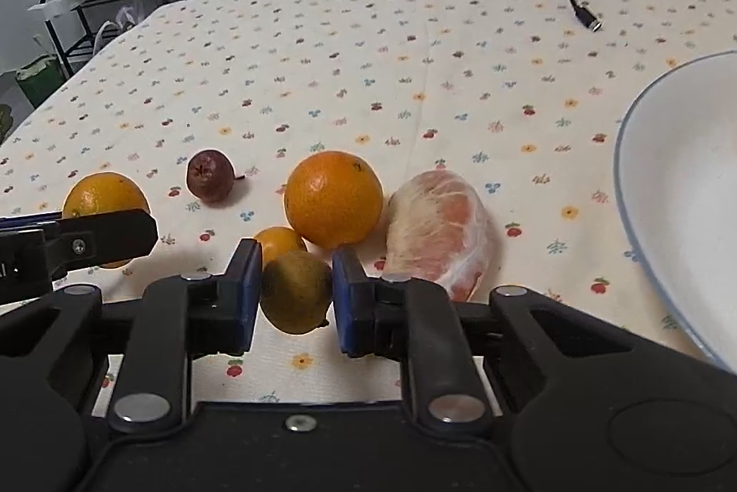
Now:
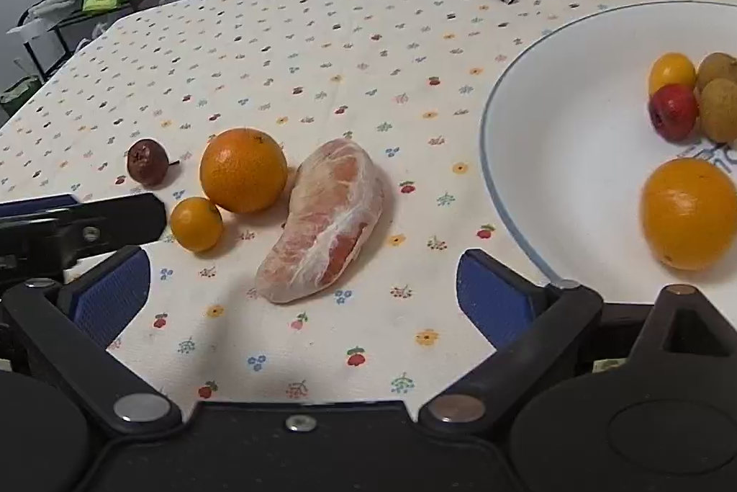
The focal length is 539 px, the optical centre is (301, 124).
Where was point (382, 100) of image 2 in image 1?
[474, 127]
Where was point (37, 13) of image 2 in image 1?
out of view
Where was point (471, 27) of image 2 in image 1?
[559, 53]
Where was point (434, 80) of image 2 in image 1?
[528, 109]
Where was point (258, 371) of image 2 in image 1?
hidden
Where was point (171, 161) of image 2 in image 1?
[236, 176]
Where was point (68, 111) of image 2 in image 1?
[107, 104]
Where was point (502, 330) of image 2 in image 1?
hidden
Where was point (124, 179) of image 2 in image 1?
[180, 192]
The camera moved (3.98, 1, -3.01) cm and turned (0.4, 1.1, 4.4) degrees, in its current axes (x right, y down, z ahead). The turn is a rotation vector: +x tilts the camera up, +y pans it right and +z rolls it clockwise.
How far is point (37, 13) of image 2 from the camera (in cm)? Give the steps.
Match in image 1: out of view, so can't triangulate
Depth by eye ~ 187.6 cm
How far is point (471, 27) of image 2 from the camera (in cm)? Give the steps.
Match in image 1: (559, 53)
Lens distortion: too large to triangulate
Depth by eye ~ 34.6 cm
